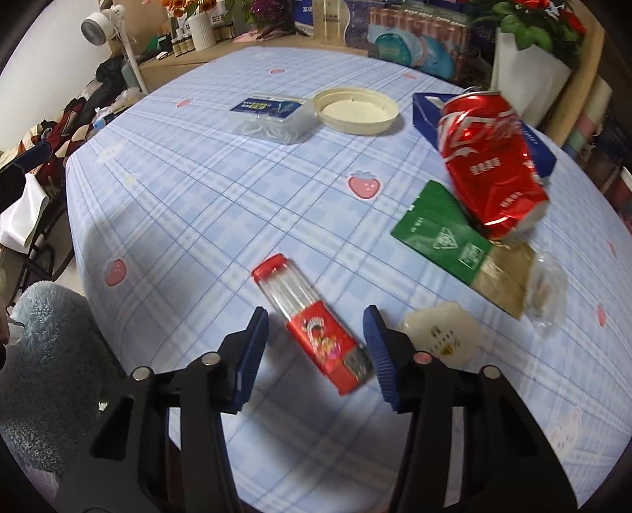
Prompt: Less than 0.24 metres from the camera: is that where the green sachet at pixel (442, 233) is? Yes or no?
Response: yes

Prompt: So how far away from us is the point at (325, 422) in this picture? (Unit: m) Roughly is fine. Number only.
Response: 0.10

Prompt: For this image, determine the depth of the point at (353, 249). (Unit: m) Roughly is fine. Number only.
Response: 0.15

Prompt: Tell me whether the checked tablecloth at pixel (205, 197) is closer to the camera than the crushed red can at pixel (490, 166). Yes or no?
Response: no

Prompt: Compute the depth of the point at (199, 379) in camera coordinates. (Unit: m) Roughly is fine. Number only.
Response: 0.06

Prompt: Checking: how far is the point at (120, 175) from my camera right now? (Unit: m) Roughly is fine. Number only.
Response: 0.21

